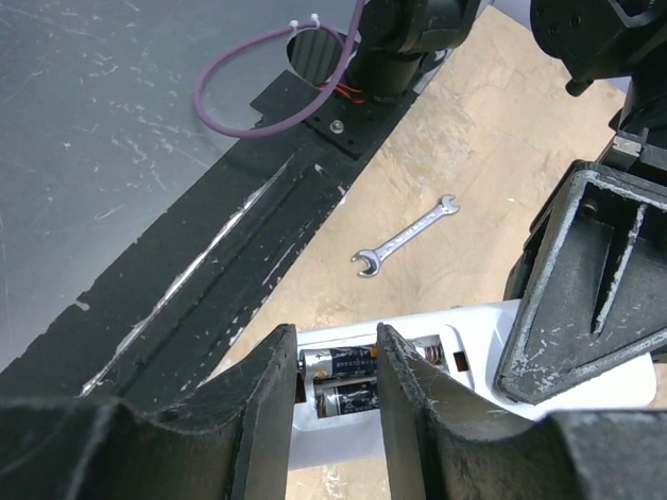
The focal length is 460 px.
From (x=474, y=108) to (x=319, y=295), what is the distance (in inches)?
11.87

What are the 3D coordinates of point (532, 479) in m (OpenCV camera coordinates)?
(0.015, 0.018, 0.034)

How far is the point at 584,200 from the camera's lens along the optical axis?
0.529 feet

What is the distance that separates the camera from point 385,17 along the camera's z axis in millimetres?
383

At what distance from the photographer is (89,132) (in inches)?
15.55

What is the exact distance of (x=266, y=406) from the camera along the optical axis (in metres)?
0.08

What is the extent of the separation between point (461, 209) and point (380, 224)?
9.1 centimetres

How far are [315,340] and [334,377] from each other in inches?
0.54

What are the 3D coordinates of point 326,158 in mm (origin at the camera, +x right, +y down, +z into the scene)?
(-6, -88, 445)

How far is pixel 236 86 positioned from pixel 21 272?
0.25 m

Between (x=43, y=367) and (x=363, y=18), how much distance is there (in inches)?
14.77

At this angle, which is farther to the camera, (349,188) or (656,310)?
(349,188)

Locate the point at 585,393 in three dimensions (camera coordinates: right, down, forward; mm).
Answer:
(84, 48, 150)

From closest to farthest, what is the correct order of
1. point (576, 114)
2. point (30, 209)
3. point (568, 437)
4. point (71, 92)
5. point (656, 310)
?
1. point (568, 437)
2. point (656, 310)
3. point (30, 209)
4. point (71, 92)
5. point (576, 114)

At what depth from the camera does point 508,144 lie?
0.52m

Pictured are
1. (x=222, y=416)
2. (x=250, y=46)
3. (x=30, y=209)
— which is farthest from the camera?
(x=250, y=46)

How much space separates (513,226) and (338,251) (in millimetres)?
190

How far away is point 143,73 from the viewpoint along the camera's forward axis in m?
0.43

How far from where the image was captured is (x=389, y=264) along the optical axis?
0.41 m

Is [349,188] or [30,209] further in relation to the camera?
[349,188]

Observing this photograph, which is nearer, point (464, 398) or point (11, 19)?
point (464, 398)

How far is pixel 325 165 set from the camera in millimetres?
443

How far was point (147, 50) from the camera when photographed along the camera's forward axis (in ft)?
1.47
